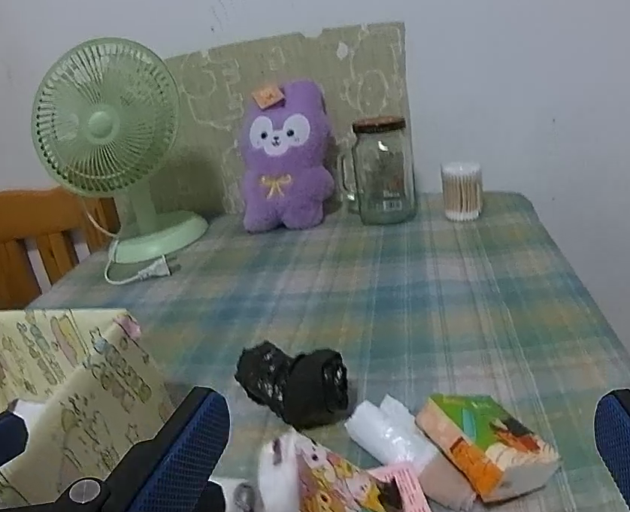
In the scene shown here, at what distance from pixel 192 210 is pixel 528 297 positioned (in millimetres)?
600

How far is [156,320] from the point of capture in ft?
1.585

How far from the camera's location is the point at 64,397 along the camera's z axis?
21.5 cm

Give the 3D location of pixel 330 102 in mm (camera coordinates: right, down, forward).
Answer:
(18, -236, 692)

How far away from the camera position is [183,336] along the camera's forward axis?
0.444 m

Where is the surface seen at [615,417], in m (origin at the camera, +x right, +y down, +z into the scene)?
(0.069, 0.039, 0.087)

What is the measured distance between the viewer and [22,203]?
2.765 feet

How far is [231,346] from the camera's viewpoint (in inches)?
16.30

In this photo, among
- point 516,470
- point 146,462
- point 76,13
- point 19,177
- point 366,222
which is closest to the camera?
point 146,462

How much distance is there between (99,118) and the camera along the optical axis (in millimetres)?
536

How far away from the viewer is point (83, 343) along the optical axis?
0.995 feet

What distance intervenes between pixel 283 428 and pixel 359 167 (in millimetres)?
393

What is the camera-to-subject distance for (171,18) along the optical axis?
0.675m

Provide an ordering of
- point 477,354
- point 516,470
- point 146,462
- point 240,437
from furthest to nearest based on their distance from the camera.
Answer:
1. point 477,354
2. point 240,437
3. point 516,470
4. point 146,462

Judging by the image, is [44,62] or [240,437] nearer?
[240,437]

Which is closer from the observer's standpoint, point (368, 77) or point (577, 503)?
point (577, 503)

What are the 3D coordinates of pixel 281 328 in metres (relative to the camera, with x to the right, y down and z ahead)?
(-0.032, 0.067, 0.429)

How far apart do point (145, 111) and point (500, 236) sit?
0.485 m

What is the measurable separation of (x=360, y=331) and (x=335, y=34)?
0.471 meters

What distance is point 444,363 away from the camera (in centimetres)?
33.6

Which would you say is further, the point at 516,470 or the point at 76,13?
the point at 76,13

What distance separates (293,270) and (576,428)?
363 mm

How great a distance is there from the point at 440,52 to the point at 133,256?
0.549 m
